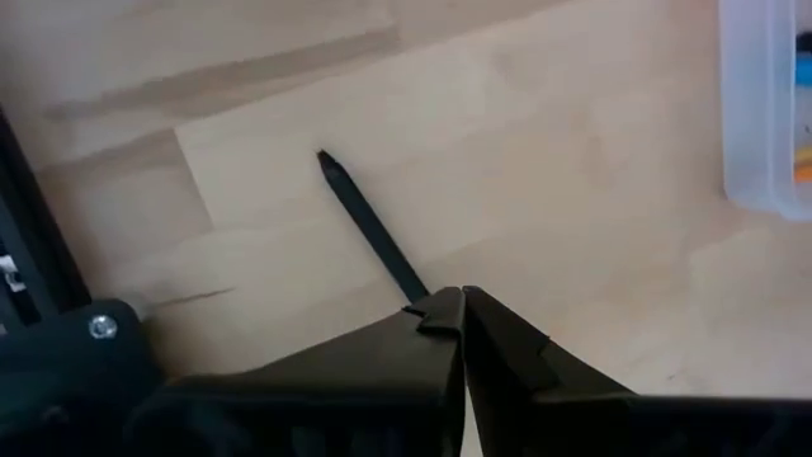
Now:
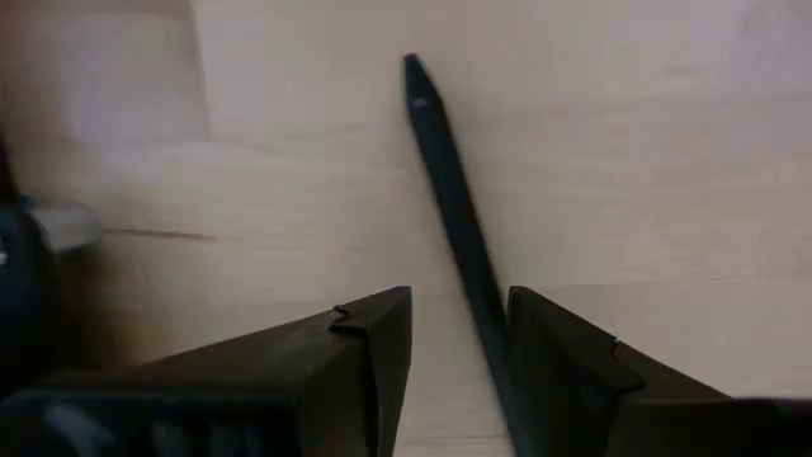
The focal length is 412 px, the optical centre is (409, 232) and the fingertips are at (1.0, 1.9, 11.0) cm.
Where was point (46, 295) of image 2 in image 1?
[144, 348]
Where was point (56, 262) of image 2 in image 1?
[144, 328]
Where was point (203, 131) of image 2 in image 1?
[206, 226]
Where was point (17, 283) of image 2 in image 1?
[128, 344]
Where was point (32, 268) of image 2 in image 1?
[133, 334]
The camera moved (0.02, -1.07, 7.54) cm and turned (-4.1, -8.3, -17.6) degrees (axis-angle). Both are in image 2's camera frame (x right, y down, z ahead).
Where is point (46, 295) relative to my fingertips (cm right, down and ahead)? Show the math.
In image 1: (144, 348)
Lens distortion: small
With the camera's turn undone = (144, 348) rotated by (4.1, 8.3, 17.6) degrees = (207, 241)
Shift in x = 207 - 46 = 161 px
Pixels from centre = 207 - 409 = -202 px
Depth = (focal length * move right - pixels from centre * move ahead) / shift = (412 * 0.02 - (-202) * 7.54) / 161 = (8.24 - (-1523.08)) / 161 = 1531.32 / 161 = 9.5 cm
Right of the camera = (x - centre x) * depth / focal length = (46 - 409) * 9.5 / 412 = -8.4 cm
Down from the camera = (y - centre y) * depth / focal length = (295 - 232) * 9.5 / 412 = 1.5 cm
Offset = (right, down, depth) - fingertips = (-8.4, 1.5, 9.5) - (1.0, 1.9, 11.0) = (-9.4, -0.4, -1.5) cm
Between the fingers? no
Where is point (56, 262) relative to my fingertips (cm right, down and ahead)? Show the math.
In image 1: (144, 328)
Lens distortion: small
With the camera's turn undone = (144, 328) rotated by (4.1, 8.3, 17.6) degrees = (212, 223)
Shift in x = 212 - 56 = 156 px
Pixels from centre = 212 - 409 = -197 px
Depth = (focal length * move right - pixels from centre * move ahead) / shift = (412 * 0.02 - (-197) * 7.54) / 156 = (8.24 - (-1485.38)) / 156 = 1493.62 / 156 = 9.6 cm
Right of the camera ≈ -8.4 cm
Down from the camera ≈ 0.7 cm
Offset = (right, down, depth) - fingertips = (-8.4, 0.7, 9.6) - (1.0, 1.9, 11.0) = (-9.4, -1.2, -1.4) cm
Between the fingers? no
